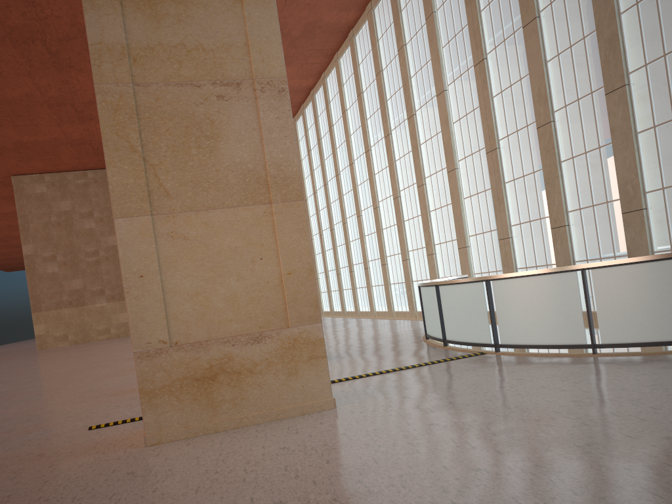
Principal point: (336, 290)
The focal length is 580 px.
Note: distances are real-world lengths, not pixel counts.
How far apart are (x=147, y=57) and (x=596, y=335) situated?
15.9 m

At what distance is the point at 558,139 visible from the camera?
19.3 meters

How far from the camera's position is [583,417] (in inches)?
279

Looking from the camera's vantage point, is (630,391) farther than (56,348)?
No

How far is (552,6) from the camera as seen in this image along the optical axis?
18.7 m

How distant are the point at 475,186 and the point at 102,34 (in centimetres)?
1838

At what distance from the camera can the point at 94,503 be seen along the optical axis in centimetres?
647

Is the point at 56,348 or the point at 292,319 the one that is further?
the point at 56,348

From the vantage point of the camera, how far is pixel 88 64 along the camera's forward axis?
114 ft

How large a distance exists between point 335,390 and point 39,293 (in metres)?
54.7

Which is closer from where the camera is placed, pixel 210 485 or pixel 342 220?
pixel 210 485

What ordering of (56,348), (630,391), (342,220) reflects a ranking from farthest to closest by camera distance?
(56,348) → (342,220) → (630,391)

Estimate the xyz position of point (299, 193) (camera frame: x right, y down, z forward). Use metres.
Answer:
(-0.61, -1.61, 9.70)

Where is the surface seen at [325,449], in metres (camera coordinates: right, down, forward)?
(-0.13, 2.01, 7.32)

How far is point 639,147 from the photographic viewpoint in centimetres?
1620

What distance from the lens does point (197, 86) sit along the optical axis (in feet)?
30.6

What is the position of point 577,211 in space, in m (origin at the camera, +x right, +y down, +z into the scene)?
(7.87, -2.56, 18.96)

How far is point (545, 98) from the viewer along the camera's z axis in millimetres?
19437

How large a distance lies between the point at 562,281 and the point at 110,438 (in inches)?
351

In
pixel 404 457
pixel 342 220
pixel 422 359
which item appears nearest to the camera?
pixel 404 457

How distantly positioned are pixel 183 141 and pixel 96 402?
818 cm

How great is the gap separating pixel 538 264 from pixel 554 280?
399 inches

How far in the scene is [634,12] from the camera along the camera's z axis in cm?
1577
